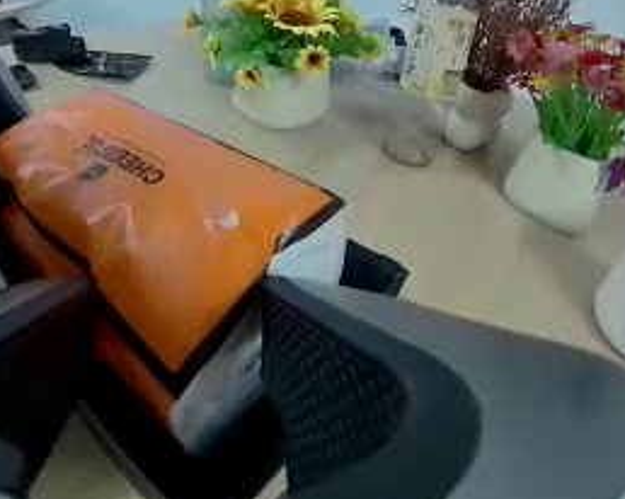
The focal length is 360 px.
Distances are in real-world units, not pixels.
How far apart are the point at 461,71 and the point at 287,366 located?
358mm

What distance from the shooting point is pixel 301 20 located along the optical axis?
353 millimetres

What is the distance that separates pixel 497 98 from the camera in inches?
16.96

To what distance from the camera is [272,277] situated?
10.6cm

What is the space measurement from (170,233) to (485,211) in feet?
1.186

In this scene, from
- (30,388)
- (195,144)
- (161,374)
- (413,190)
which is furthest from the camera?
(413,190)

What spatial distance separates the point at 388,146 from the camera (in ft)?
1.450

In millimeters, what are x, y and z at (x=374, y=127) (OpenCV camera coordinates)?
(86, -153, 479)

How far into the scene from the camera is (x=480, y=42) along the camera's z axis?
373 millimetres

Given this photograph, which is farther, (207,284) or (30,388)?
(207,284)

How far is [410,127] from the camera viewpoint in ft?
1.614

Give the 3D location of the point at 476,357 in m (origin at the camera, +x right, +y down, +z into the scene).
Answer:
(0.029, 0.020, 0.070)

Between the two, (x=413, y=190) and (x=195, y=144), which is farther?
(x=413, y=190)

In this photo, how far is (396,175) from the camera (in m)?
0.407

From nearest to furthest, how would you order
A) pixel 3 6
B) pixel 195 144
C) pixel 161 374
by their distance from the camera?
pixel 161 374, pixel 195 144, pixel 3 6

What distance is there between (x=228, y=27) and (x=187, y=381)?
1.268 feet

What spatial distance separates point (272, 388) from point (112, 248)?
0.059m

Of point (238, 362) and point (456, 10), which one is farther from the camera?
point (456, 10)

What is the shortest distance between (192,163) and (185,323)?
49 millimetres

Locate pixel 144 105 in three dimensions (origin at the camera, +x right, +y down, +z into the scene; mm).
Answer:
(-214, -179, 415)

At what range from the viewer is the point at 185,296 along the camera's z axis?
96 millimetres

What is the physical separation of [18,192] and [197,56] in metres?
0.560

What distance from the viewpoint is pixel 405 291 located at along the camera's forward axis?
30.0 cm
